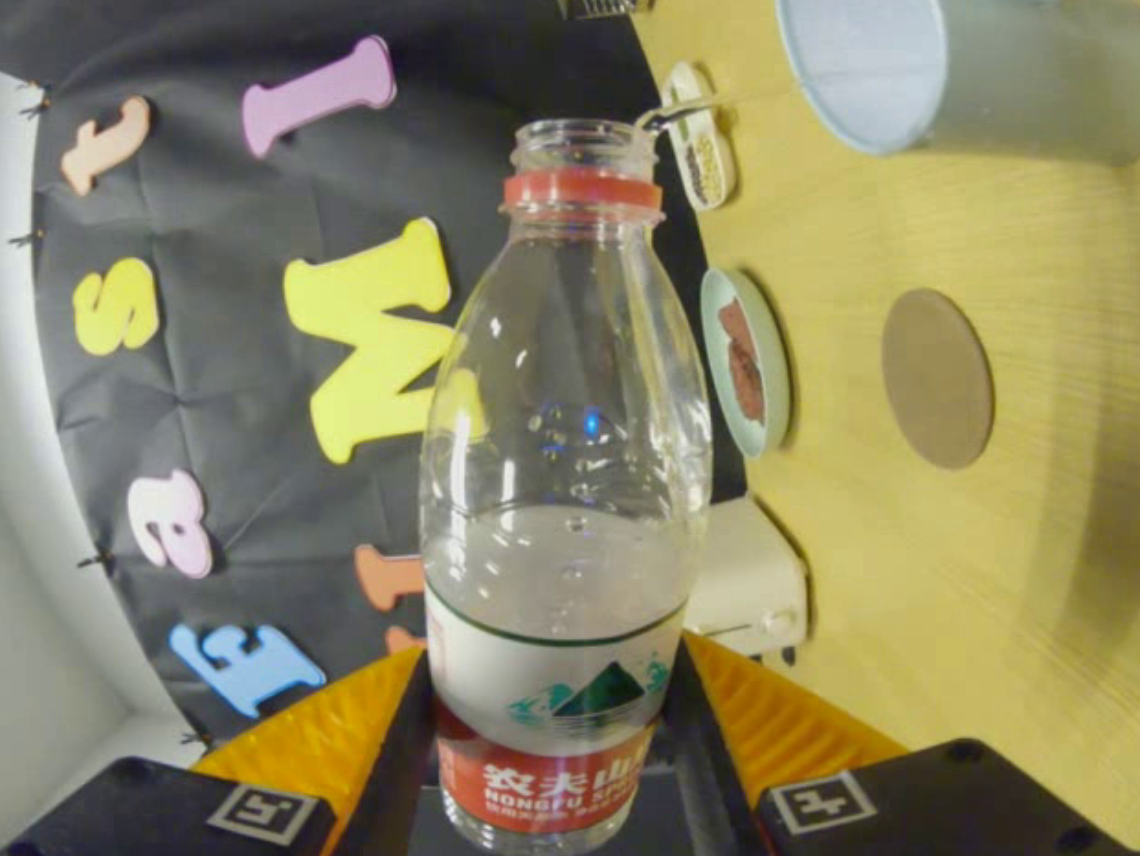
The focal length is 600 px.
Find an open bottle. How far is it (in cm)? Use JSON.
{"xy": [557, 498], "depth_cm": 9.4}
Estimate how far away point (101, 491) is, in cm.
108.2
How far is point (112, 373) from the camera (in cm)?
101.7
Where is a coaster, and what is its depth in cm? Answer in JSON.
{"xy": [937, 377], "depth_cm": 26.3}
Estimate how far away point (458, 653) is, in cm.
10.4
